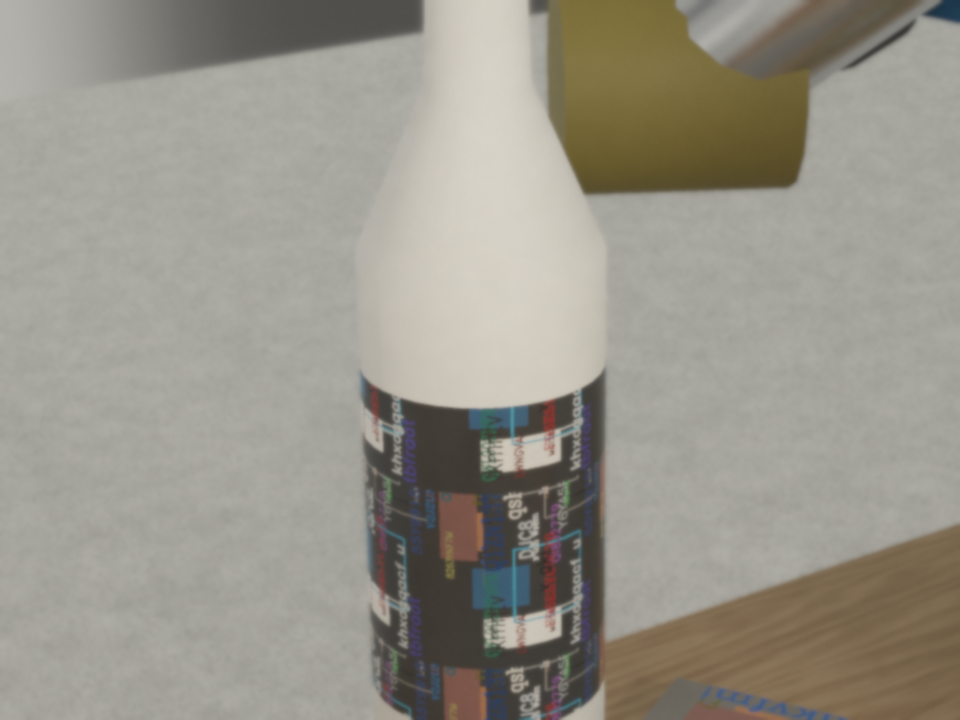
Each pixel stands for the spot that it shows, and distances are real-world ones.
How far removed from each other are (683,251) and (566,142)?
3.081 m

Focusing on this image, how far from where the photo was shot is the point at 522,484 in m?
0.637

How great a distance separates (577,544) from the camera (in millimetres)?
657

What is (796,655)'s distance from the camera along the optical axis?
78.7 centimetres

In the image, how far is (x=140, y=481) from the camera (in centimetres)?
299.2

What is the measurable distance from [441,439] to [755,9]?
22.6 cm

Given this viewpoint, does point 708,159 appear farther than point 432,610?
Yes

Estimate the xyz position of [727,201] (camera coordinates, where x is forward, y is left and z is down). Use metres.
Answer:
(4.100, -0.472, -0.302)

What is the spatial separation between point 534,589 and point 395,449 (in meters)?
0.061

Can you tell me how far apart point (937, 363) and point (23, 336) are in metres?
1.467

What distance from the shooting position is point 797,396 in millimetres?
3228

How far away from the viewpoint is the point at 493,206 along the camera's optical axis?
613 mm

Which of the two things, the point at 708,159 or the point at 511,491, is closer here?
the point at 511,491

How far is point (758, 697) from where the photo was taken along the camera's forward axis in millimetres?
740

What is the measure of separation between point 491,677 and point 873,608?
0.216m

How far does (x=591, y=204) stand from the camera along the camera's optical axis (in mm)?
4097

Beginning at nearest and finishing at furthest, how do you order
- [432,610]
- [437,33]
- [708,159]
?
1. [437,33]
2. [432,610]
3. [708,159]

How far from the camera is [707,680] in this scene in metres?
0.772

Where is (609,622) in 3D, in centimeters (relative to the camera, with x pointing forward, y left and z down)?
(260.1, -15.7, 31.8)

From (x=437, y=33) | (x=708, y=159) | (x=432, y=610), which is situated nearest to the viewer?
(x=437, y=33)

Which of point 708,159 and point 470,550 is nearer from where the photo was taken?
point 470,550

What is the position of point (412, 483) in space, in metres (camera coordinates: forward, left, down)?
(0.643, 0.020, 0.037)

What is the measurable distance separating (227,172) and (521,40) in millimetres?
3760
